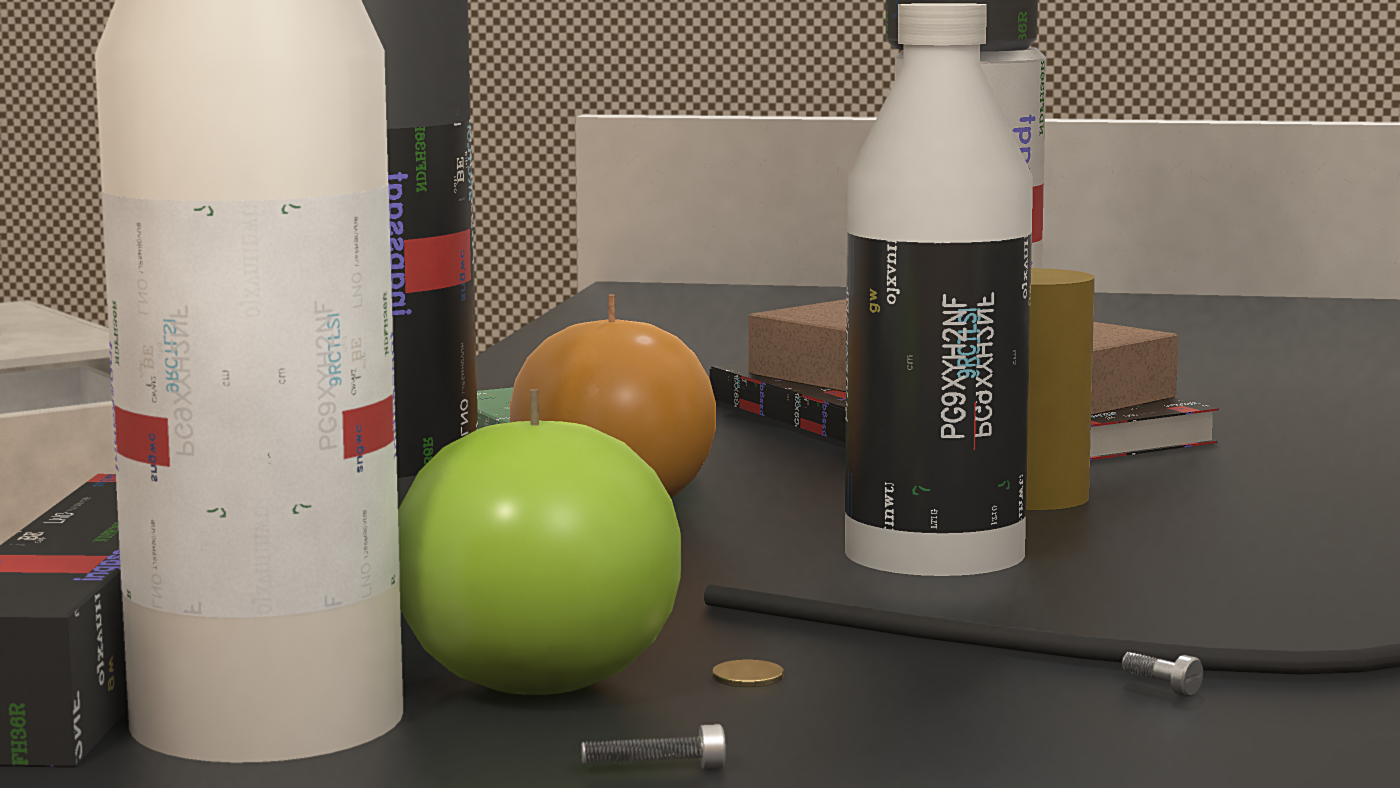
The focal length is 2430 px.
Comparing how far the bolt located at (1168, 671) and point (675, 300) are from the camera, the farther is point (675, 300).
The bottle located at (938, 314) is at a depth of 32 inches.
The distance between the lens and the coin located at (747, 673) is 28 inches.
